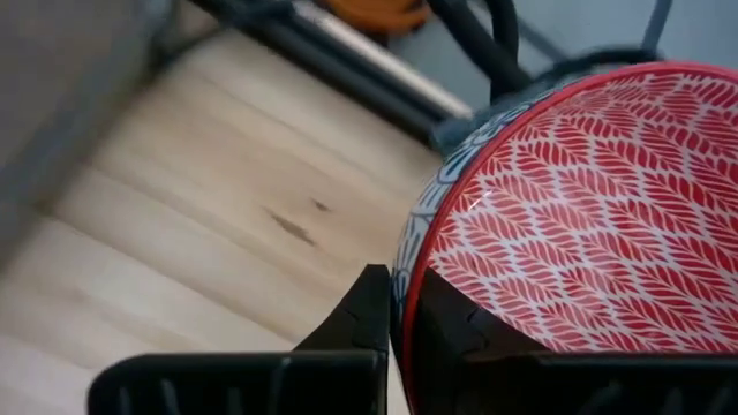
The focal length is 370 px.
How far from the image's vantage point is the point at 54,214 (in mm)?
177

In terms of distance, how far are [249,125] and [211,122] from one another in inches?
0.79

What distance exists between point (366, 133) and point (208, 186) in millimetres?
95

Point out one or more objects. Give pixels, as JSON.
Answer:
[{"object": "red-patterned bowl", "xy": [577, 208]}]

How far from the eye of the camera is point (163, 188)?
192 millimetres

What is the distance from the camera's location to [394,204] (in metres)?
0.226

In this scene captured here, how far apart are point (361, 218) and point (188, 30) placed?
143mm

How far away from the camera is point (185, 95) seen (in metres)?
0.203

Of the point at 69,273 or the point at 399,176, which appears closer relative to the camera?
the point at 69,273

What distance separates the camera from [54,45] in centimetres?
18.8

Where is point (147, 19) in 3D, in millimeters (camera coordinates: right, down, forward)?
(-117, -103, 199)

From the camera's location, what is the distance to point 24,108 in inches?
7.07

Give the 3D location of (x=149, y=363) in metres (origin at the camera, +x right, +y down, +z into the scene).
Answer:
(-0.020, 0.014, 0.034)

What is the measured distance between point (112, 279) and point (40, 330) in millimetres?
35

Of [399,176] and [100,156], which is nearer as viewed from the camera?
[100,156]

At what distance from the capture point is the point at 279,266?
202 millimetres

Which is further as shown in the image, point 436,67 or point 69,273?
point 436,67

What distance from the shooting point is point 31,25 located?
186 millimetres
